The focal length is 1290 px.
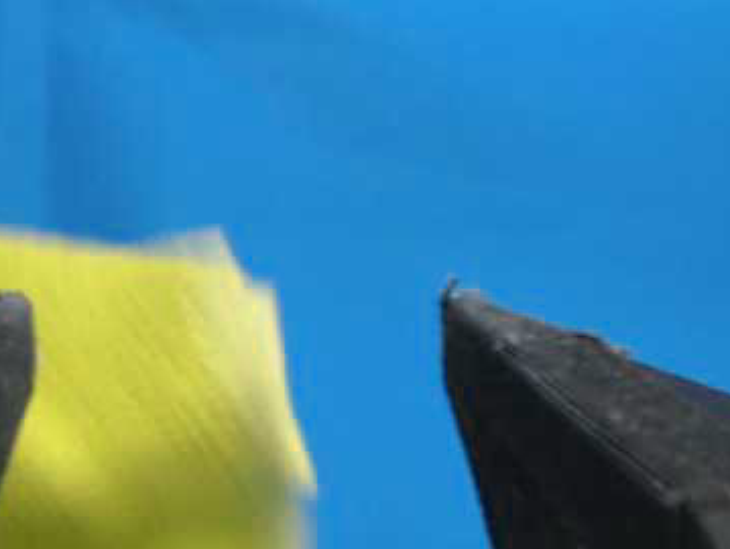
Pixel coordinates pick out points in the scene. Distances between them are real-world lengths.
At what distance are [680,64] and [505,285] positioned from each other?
86 mm

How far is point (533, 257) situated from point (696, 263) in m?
0.04

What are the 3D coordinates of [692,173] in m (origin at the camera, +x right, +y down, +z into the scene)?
(0.077, -0.024, 0.315)

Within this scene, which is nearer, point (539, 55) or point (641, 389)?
point (641, 389)

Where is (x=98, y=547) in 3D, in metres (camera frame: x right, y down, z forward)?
(-0.046, 0.048, 0.223)

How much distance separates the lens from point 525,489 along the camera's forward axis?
131 millimetres

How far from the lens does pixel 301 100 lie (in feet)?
0.98

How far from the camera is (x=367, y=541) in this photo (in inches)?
9.80

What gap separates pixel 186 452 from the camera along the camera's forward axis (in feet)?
0.77

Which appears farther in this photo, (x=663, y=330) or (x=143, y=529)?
(x=663, y=330)

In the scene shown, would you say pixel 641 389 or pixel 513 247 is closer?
pixel 641 389

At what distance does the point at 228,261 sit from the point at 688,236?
10.8cm

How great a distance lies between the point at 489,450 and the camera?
0.14 metres

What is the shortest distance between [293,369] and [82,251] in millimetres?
49

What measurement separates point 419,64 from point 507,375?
19.8 cm

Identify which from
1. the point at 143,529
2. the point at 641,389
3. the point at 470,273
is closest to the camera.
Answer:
the point at 641,389

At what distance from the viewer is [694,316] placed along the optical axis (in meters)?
0.29

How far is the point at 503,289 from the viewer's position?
0.937 ft

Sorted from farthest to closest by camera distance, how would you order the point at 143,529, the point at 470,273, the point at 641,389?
1. the point at 470,273
2. the point at 143,529
3. the point at 641,389

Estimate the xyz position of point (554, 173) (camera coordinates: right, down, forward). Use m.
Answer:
(0.043, -0.023, 0.305)

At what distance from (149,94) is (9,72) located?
0.03m

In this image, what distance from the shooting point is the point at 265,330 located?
26.3cm

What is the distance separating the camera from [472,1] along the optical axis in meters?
0.33
